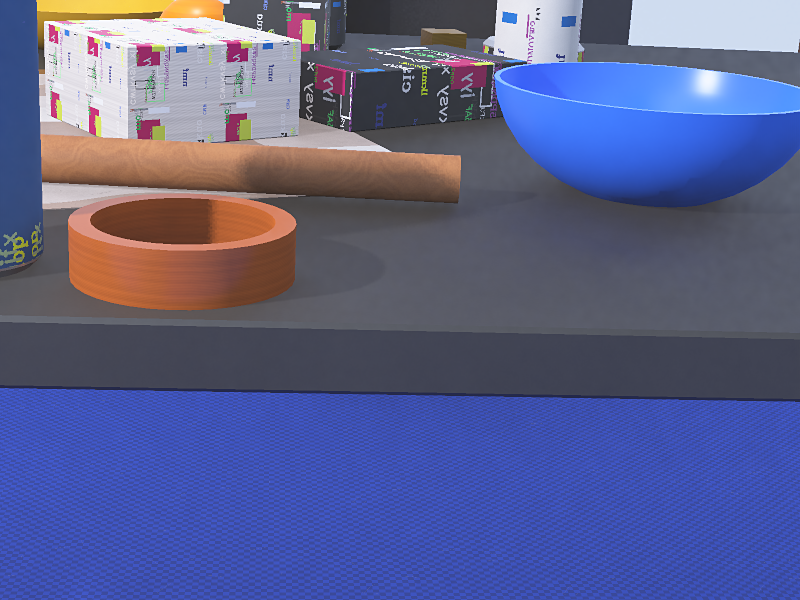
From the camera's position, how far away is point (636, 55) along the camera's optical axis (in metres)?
1.36

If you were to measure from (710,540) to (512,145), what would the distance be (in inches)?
49.33

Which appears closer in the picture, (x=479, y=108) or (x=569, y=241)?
(x=569, y=241)

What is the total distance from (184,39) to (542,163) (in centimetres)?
23.9

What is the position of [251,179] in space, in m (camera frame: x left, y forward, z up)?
(0.076, 0.695, 0.062)

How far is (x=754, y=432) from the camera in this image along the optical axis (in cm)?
238.0

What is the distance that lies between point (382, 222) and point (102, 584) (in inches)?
48.68

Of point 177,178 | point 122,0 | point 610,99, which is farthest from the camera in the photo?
point 122,0

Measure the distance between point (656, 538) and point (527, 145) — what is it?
135.2 centimetres

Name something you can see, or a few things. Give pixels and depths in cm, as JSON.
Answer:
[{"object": "box", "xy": [399, 86], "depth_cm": 90.2}]

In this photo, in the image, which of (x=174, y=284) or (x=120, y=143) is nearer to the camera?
(x=174, y=284)

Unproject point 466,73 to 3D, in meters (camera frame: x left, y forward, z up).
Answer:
(-0.046, 0.938, 0.157)

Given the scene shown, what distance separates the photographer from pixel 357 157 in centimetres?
69.7

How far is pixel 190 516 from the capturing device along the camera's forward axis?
1966mm

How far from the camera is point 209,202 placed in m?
0.60

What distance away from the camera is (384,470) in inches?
84.66

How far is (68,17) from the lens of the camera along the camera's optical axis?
43.92 inches

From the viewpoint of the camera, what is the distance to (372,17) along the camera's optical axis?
286.5 cm
